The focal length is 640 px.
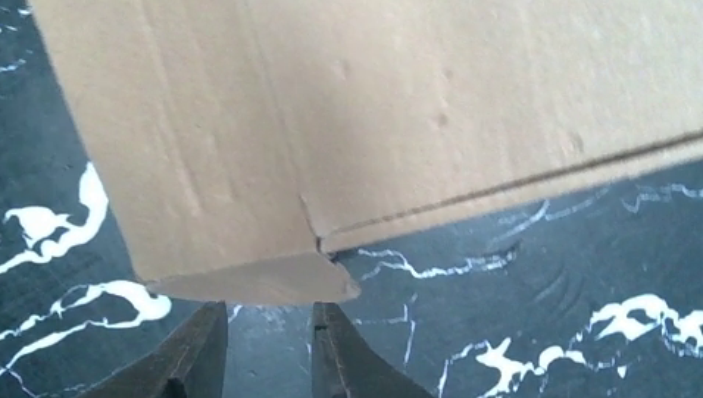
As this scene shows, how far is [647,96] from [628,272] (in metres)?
0.097

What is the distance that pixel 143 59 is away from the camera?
160mm

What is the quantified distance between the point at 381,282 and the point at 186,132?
0.105 metres

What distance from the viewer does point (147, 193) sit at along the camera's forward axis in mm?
172

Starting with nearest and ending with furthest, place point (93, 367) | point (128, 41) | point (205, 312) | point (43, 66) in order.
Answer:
point (205, 312)
point (128, 41)
point (43, 66)
point (93, 367)

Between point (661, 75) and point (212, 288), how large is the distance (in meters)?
0.132

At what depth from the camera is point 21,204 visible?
0.228 m

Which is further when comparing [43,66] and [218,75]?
[43,66]

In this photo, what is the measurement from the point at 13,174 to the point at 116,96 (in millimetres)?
90

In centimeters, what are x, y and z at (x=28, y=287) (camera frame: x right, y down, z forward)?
(-12.6, 3.4, 23.6)

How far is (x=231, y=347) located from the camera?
24.4 cm

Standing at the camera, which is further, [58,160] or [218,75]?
[58,160]

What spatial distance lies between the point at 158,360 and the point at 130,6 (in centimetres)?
9.5

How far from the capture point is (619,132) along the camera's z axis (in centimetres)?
16.6

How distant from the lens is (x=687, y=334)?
247mm

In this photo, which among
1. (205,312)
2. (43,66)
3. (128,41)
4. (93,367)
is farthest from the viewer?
(93,367)

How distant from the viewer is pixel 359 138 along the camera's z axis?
164 mm

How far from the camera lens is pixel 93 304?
238 millimetres

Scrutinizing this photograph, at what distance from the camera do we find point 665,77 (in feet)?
0.536

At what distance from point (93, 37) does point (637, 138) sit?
140 millimetres

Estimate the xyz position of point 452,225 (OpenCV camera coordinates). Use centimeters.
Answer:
(3.6, 1.0, 23.5)

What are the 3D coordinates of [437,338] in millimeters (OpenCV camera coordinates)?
(32, 54, 245)

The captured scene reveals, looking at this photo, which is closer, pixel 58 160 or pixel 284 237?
pixel 284 237
